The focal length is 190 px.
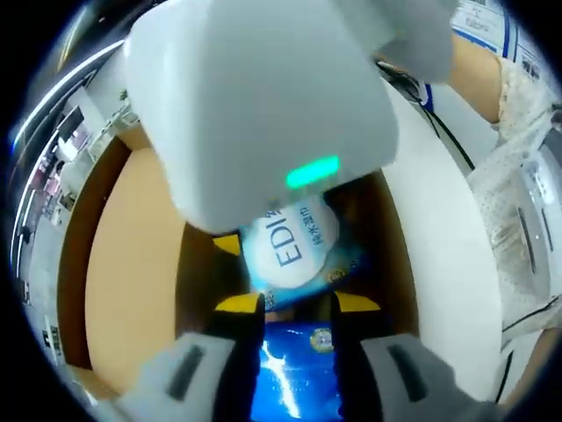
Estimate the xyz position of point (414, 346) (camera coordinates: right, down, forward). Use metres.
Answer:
(0.046, 0.051, 0.045)

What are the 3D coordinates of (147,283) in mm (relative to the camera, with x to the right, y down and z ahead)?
(-112, 54, 100)

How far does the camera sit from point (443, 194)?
0.646ft

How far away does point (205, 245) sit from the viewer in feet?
0.476

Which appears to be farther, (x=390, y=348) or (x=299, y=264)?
(x=299, y=264)

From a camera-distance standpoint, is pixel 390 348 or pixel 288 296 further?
pixel 288 296

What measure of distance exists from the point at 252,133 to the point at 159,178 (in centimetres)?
17.0

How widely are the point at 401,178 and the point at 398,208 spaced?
51 mm

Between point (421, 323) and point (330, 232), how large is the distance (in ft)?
0.479

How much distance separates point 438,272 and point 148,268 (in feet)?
0.928

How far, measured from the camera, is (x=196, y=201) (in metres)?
0.040

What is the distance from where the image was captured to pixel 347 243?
138mm

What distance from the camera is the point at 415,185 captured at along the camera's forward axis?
21.1 cm

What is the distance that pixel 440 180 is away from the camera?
207mm

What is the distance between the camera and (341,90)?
3.8cm

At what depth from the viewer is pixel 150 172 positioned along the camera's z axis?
0.153 metres

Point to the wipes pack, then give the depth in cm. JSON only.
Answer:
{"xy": [294, 242], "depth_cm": 13.2}

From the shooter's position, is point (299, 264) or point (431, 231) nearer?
point (299, 264)
